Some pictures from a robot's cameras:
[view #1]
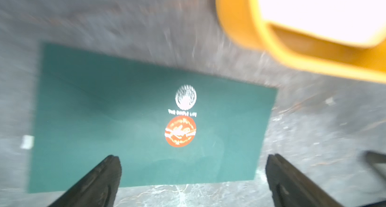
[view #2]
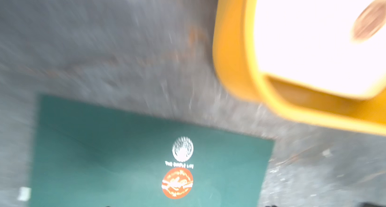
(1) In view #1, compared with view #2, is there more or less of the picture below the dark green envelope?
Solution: More
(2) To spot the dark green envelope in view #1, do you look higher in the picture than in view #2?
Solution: Yes
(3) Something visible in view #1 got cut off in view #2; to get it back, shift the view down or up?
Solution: Down
